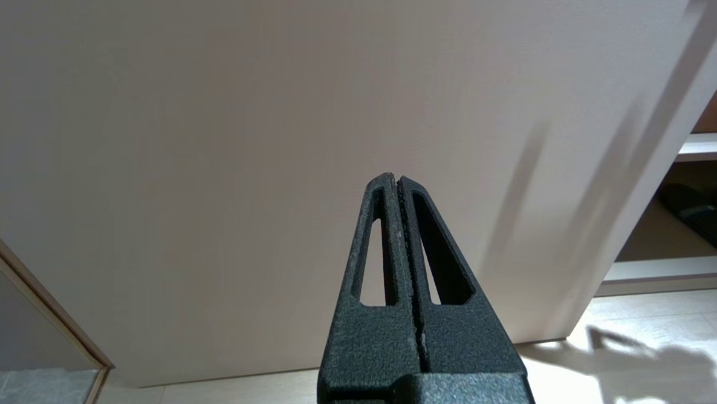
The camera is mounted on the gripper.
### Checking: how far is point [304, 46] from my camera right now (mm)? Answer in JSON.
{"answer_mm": 407}

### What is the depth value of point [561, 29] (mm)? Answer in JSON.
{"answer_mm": 426}

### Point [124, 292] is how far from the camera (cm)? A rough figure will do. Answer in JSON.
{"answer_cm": 62}

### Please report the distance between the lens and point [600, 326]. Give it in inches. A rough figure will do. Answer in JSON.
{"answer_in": 35}

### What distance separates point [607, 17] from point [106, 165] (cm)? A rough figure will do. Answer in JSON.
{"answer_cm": 60}

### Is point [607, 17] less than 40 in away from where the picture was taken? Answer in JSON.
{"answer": true}

